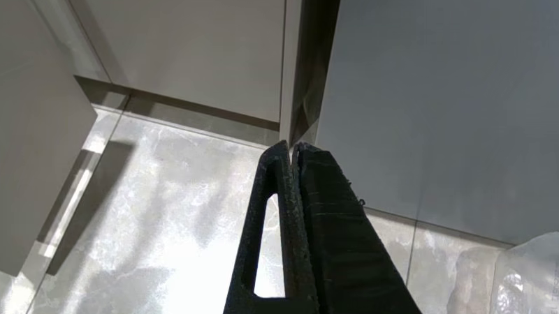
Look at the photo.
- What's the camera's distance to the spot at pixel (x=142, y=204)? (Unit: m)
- 0.82 m or so.
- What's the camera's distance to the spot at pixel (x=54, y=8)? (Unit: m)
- 0.66 m or so.
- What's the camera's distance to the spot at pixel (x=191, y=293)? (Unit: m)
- 0.75 m or so.
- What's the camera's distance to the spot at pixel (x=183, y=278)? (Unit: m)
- 0.77 m or so.
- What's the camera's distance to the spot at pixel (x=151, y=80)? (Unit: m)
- 0.77 m or so.
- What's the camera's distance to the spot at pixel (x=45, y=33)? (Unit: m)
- 0.60 m or so.
